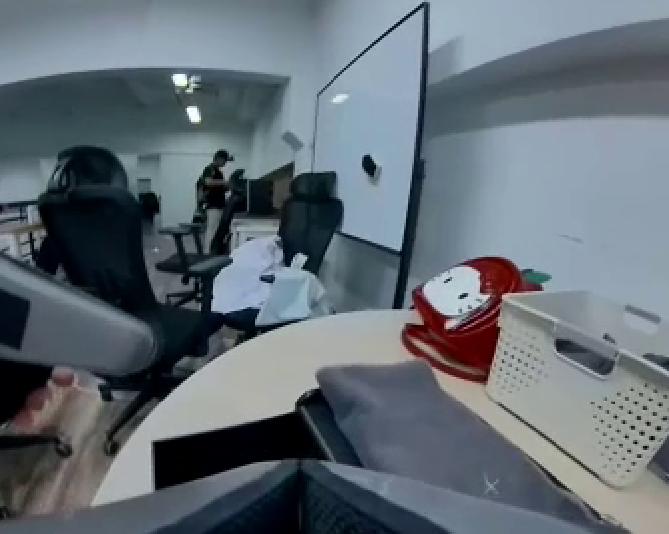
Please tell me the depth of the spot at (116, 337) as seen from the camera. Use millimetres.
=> 96
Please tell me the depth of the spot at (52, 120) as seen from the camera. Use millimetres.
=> 3713
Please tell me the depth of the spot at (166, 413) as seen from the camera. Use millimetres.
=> 276
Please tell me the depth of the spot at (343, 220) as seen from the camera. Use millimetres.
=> 1539
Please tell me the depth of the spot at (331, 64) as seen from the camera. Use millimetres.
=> 2114
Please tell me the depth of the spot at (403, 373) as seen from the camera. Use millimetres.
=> 262
